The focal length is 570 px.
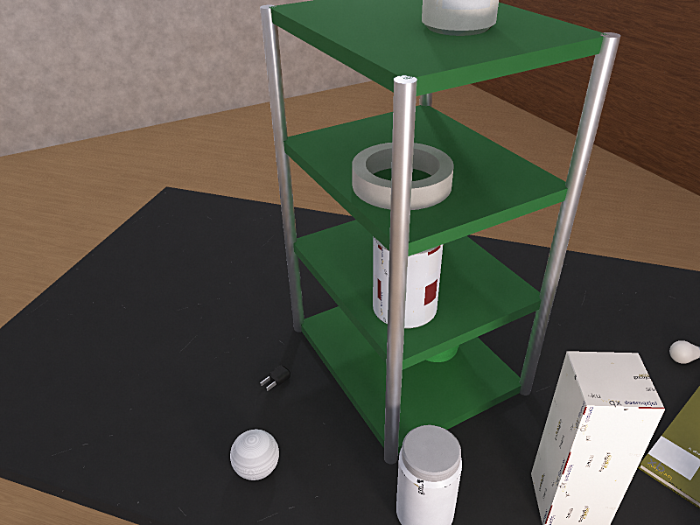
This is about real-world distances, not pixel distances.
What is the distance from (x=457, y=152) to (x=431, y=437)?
31.6 centimetres

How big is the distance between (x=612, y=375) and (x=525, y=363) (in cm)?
21.8

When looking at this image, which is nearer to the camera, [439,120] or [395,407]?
[395,407]

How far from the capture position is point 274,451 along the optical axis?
0.664 m

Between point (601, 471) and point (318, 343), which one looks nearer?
point (601, 471)

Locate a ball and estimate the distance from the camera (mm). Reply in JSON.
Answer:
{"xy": [255, 454], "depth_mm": 649}

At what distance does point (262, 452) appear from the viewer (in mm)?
652

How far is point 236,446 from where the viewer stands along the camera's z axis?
25.95 inches

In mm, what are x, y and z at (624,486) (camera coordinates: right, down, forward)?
(272, 222, 570)

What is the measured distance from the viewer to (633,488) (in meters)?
0.662

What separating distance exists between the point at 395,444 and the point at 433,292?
0.621 feet

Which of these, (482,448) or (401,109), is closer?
(401,109)

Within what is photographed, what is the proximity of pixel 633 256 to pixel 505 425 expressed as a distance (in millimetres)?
2045

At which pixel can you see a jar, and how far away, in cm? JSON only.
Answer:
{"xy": [428, 477], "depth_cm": 55.3}

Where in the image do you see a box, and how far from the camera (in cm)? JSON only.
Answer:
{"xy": [594, 437], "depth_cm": 52.7}

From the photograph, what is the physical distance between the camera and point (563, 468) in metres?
0.559

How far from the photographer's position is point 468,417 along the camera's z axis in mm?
744

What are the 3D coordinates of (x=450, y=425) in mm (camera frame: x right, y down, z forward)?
(127, 208, 731)

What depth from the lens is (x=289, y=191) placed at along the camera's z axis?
0.736m

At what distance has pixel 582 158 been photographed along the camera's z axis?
22.24 inches
